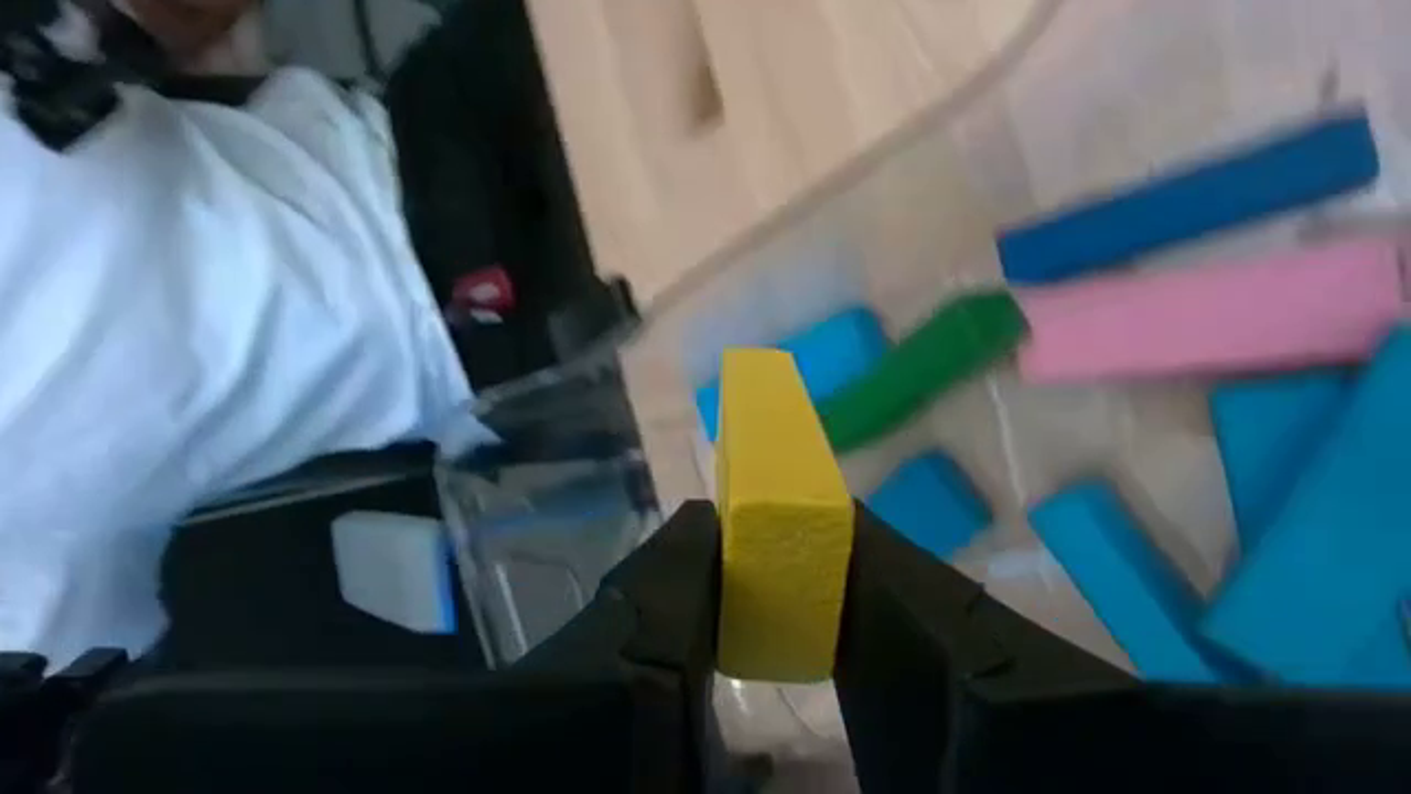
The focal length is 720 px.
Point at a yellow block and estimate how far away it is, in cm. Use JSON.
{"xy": [777, 519], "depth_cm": 8.5}
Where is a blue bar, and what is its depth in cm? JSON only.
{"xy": [1191, 199], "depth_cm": 15.2}
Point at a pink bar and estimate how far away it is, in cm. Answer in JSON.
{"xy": [1213, 309], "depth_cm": 15.9}
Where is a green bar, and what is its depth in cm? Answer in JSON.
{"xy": [927, 365], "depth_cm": 20.3}
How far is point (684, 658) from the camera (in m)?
0.06
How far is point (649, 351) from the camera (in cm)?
31.0
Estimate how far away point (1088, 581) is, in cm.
17.7
